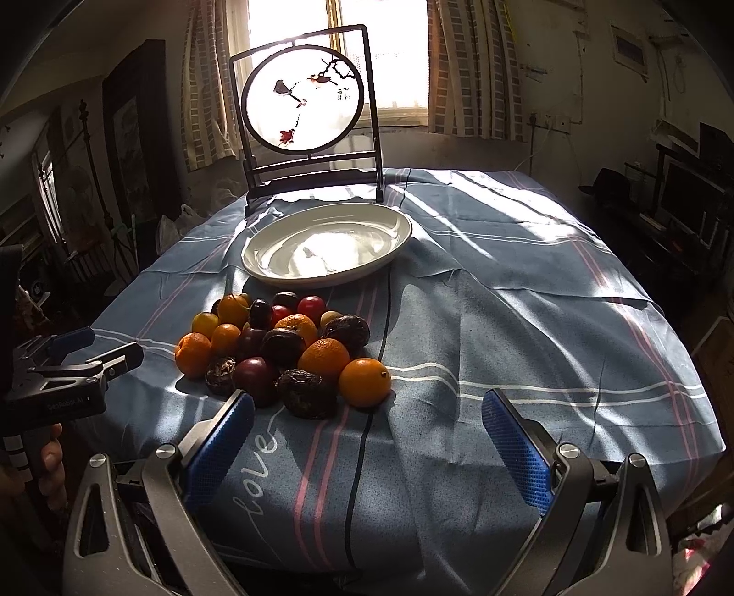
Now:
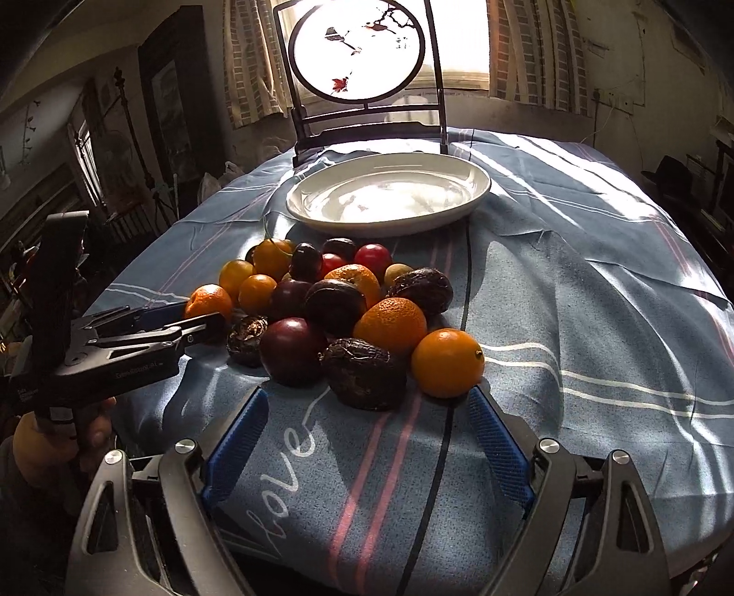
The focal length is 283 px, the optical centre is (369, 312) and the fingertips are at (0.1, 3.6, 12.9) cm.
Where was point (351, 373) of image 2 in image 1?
[297, 393]
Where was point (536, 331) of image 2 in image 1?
[433, 354]
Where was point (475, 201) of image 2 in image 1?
[396, 250]
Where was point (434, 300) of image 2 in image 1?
[354, 339]
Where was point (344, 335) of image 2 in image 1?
[290, 367]
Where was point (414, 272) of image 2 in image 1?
[339, 318]
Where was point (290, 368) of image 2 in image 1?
[255, 393]
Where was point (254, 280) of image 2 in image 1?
[223, 328]
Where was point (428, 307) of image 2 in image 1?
[351, 343]
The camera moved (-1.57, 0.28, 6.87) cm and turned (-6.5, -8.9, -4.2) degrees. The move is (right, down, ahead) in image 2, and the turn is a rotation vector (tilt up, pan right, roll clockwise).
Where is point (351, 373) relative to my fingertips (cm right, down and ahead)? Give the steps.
Match in image 1: (297, 393)
Lens distortion: too large to triangulate
Depth by eye ≈ 13.4 cm
Right of the camera = (x − centre x) × depth / focal length = (351 − 369) × 13.4 / 283 = -0.9 cm
Down from the camera = (y − centre y) × depth / focal length = (373 − 312) × 13.4 / 283 = 2.9 cm
Offset = (right, down, depth) − fingertips = (-0.9, 2.9, 13.4) − (0.1, 3.6, 12.9) = (-1.0, -0.7, 0.5) cm
Would closing now pinch that exact spot? maybe
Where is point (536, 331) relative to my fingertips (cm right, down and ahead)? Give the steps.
Match in image 1: (433, 354)
Lens distortion: too large to triangulate
Depth by eye ≈ 15.2 cm
Right of the camera ≈ 10.3 cm
Down from the camera ≈ 1.2 cm
Offset = (right, down, depth) − fingertips = (10.3, 1.2, 15.2) − (0.1, 3.6, 12.9) = (10.2, -2.4, 2.3) cm
Would closing now pinch that exact spot? no
